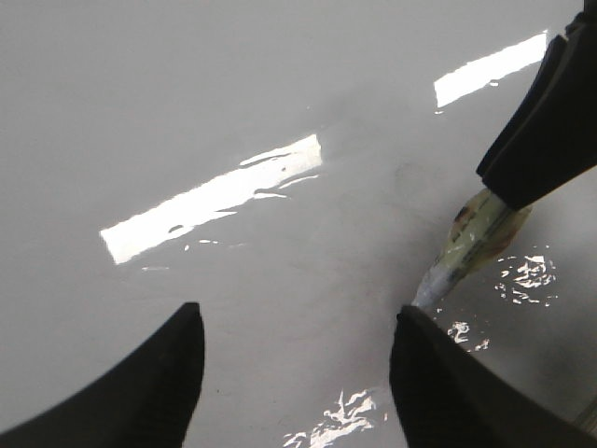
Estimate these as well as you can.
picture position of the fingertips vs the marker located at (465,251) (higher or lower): lower
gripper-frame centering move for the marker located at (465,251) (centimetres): 8.1 to the right; 2.6 down
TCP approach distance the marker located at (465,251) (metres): 0.100
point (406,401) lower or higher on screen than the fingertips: lower
